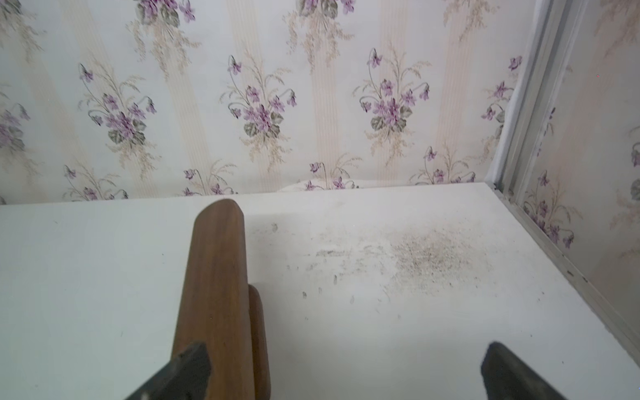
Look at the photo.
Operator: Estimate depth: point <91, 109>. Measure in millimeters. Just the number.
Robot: 488
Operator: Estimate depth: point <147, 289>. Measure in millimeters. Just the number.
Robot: 345
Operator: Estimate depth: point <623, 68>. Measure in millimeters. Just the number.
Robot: 292
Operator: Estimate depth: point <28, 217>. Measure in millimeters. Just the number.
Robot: 504
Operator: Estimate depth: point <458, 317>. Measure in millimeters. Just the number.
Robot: 270
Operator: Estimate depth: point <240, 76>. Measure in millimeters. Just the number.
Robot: 452
